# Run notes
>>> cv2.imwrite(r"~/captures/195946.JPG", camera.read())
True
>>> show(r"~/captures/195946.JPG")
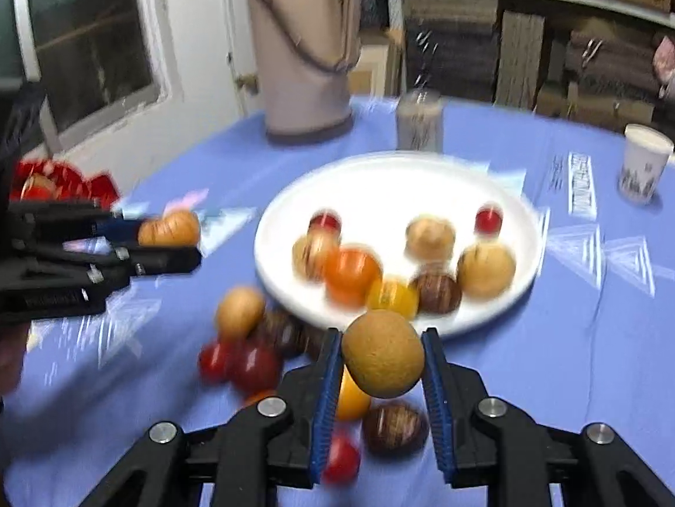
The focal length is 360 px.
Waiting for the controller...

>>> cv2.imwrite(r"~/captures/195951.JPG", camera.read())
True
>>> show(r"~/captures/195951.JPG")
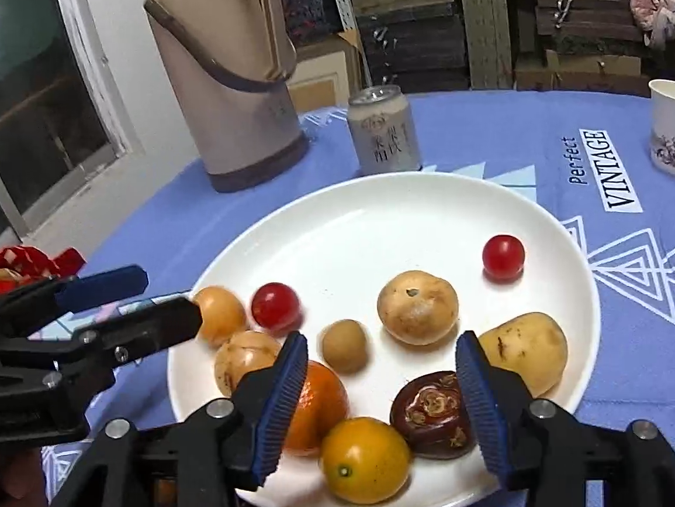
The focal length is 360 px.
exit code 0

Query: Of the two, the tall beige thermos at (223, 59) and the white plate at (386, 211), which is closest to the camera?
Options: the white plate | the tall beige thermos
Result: the white plate
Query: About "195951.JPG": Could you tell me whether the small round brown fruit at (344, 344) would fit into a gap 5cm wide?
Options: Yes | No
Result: Yes
